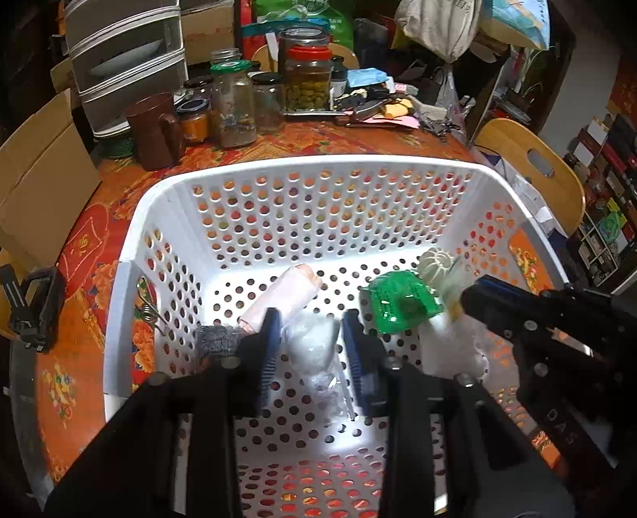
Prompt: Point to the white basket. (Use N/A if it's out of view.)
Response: (x=277, y=169)

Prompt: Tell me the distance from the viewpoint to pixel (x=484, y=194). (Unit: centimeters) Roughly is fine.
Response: 20

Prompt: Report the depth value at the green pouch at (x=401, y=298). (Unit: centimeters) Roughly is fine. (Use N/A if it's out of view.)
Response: 21

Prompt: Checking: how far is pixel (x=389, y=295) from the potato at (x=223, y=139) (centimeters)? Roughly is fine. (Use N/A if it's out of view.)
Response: N/A

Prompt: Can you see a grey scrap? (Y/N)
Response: Y

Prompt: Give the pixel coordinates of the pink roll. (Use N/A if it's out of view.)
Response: (x=284, y=298)

